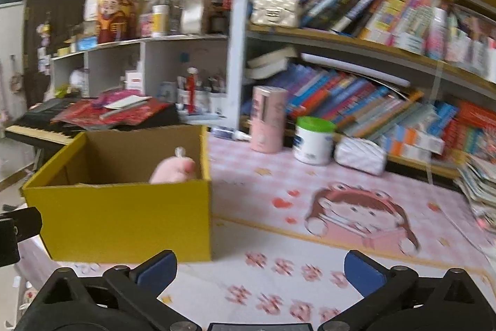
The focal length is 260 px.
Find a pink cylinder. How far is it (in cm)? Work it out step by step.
Position in the image: (267, 119)
Opposite edges: (264, 153), (271, 86)
Size in pixels = √((271 − 264)² + (153 − 86)²) = 67 px
Actual size ≈ 17.0 cm
Depth = focal length × actual size / size in pixels = 260 × 17.0 / 67 = 66.0 cm
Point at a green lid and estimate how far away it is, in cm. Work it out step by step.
Position in the image: (316, 125)
Opposite edges: (296, 122), (335, 127)
Size in pixels = √((335 − 296)² + (127 − 122)²) = 39 px
Actual size ≈ 9.7 cm
Depth = focal length × actual size / size in pixels = 260 × 9.7 / 39 = 64.7 cm
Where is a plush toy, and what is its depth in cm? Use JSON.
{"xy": [173, 171], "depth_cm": 38.8}
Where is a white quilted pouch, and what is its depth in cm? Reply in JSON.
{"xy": [361, 157], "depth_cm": 60.2}
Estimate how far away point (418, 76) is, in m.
0.620
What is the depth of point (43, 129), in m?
0.733
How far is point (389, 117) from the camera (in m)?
0.667
